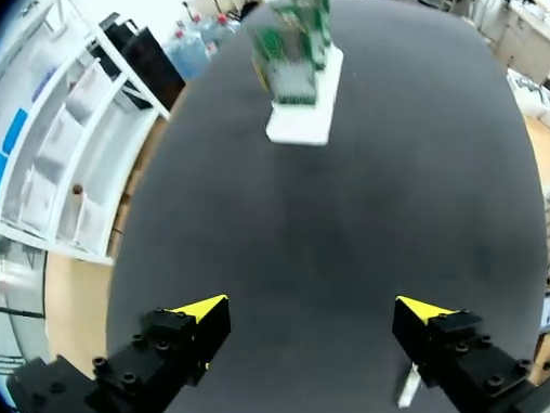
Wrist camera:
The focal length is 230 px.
Query: Judging by depth only, is the point at [505, 202] nearer to the viewer than the module seen at [408, 386]?
Result: no
Query: Of the point at [155, 140] and the point at [277, 255], which lies nearer to the camera?
Result: the point at [277, 255]
Query: Give me the depth of the point at [349, 62].
Result: 333 mm
Query: the point at [292, 137] further than 200 mm from cam
Result: yes
Query: Camera distance of the point at [254, 227]?
Result: 267 mm
